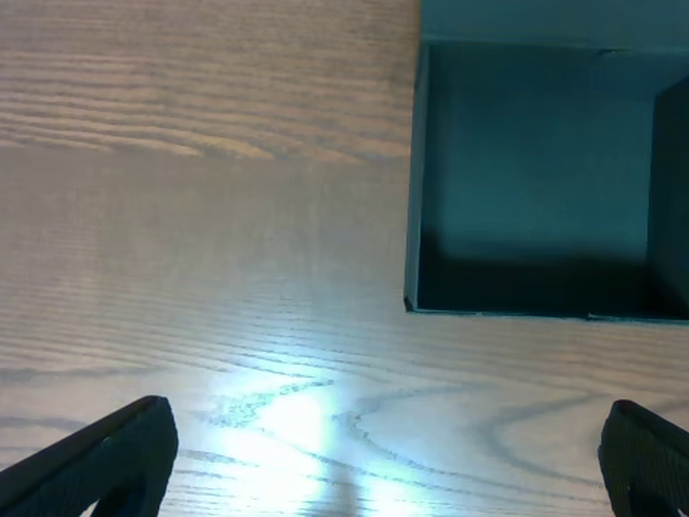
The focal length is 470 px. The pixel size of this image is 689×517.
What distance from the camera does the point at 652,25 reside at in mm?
298

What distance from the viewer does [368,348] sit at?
15.26 inches

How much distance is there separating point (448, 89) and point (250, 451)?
0.343m

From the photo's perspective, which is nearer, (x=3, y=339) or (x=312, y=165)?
(x=312, y=165)

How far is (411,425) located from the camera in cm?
38.4

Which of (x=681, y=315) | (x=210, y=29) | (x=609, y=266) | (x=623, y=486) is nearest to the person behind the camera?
(x=623, y=486)

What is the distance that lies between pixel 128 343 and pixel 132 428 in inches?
14.08

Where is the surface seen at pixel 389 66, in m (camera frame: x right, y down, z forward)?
(0.038, -0.159, 0.384)

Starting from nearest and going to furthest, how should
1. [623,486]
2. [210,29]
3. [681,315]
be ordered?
[623,486], [681,315], [210,29]

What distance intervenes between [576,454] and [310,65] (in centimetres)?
39.2

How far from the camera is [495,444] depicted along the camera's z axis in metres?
0.377

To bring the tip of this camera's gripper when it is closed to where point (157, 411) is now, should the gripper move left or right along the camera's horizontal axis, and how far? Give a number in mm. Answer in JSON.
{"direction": "left", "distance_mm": 43}

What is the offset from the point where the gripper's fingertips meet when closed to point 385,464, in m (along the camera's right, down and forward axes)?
(0.027, 0.138, 0.292)

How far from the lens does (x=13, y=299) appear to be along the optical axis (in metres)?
0.419

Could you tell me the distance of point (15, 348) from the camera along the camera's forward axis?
1.374 ft

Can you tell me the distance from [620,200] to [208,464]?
409 millimetres

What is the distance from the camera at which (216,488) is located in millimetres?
402

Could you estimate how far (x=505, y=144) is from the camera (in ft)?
1.228

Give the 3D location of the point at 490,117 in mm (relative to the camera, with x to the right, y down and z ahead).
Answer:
(120, -117, 375)

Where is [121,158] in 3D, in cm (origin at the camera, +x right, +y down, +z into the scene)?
(-18.7, -8.4, 40.8)

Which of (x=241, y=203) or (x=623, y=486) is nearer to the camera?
(x=623, y=486)

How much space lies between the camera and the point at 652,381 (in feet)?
1.191

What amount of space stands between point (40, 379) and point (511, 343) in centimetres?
40.0

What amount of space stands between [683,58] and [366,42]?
233mm

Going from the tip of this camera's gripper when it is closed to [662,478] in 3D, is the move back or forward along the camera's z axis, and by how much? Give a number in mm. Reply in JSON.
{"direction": "back", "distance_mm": 24}

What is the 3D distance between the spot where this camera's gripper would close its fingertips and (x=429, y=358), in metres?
0.299

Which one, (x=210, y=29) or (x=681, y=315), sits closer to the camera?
(x=681, y=315)
